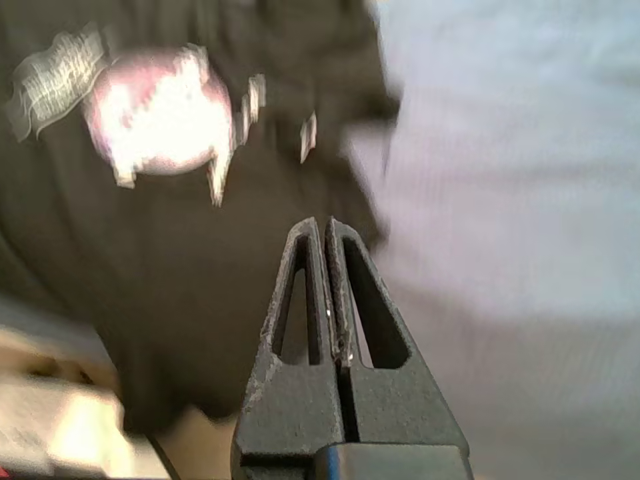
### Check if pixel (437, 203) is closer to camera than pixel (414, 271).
no

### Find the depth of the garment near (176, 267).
~33.5 centimeters

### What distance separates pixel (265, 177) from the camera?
~33.4 centimeters

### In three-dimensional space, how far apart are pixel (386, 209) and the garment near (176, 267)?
~16.9 centimeters

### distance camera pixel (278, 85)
~37.8 centimeters

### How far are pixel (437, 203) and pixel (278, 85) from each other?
~17.3 centimeters

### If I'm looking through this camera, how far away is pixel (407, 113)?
~37.5 centimeters

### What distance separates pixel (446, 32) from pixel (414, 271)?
~31.0 centimeters

